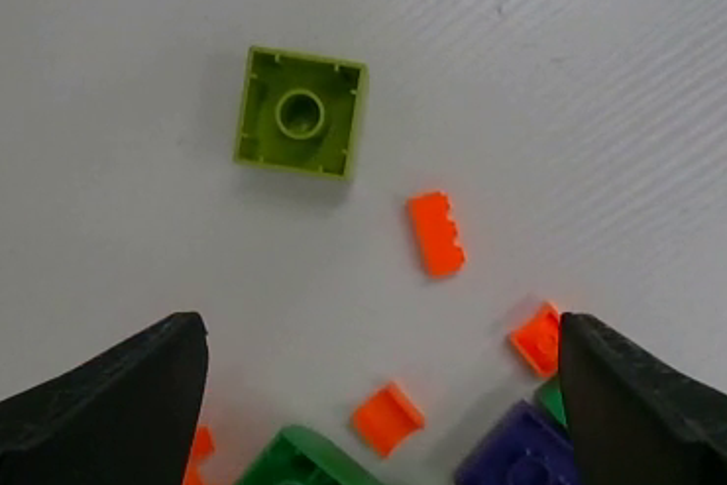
claw tip to the lime-green brick at pixel [303, 107] distance ... 3.6 inches.
